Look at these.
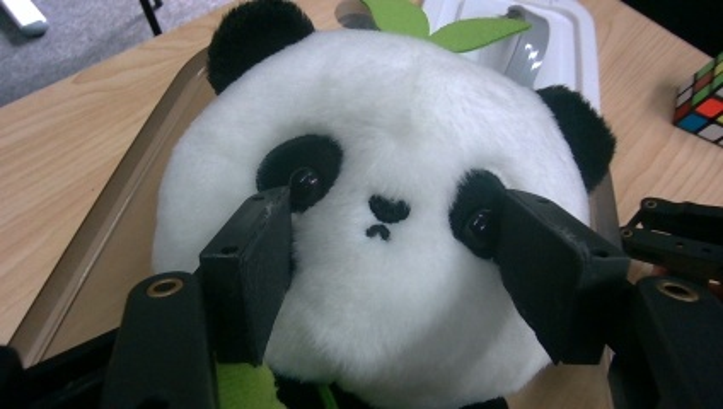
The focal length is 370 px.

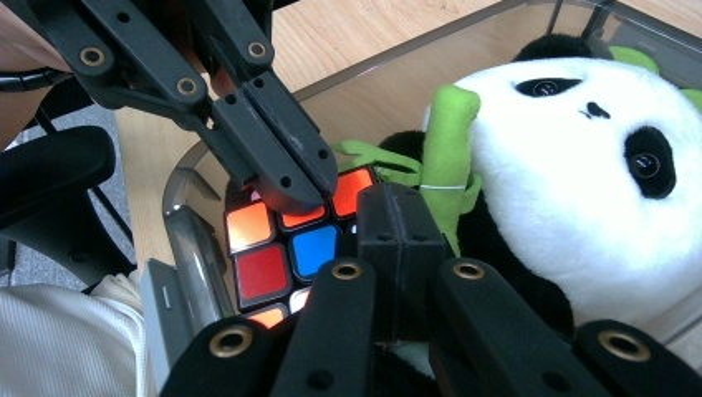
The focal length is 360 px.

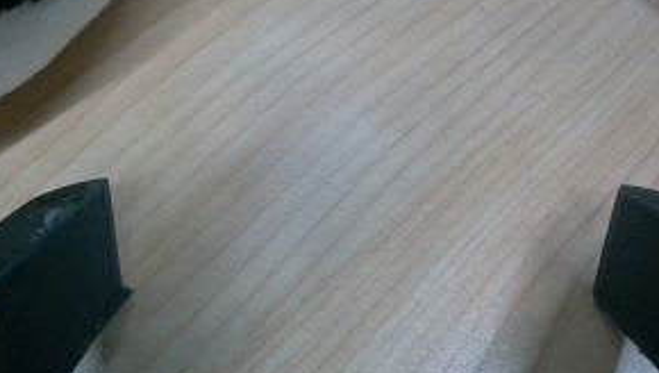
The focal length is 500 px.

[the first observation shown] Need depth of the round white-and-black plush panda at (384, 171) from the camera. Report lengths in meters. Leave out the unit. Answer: 0.099
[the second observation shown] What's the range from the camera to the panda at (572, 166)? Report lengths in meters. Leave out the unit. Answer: 0.133
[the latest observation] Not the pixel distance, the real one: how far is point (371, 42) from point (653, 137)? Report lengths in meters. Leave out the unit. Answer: 0.068
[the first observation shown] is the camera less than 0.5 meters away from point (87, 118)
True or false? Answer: True.
